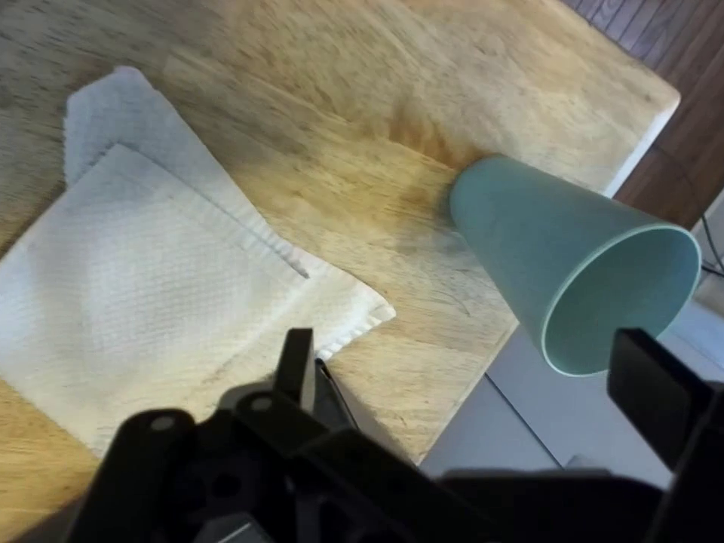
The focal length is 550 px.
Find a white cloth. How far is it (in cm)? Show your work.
Location: (133, 310)
Edge pixels: (43, 410), (242, 195)
Span in the image = √((242 − 43)² + (410 − 195)²) = 293 px
Real span ≈ 17.9 cm
Distance = focal length × real span / span in the image = 550 × 17.9 / 293 = 33.6 cm
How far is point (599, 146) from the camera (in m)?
0.38
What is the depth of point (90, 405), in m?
0.34
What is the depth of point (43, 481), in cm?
37.5
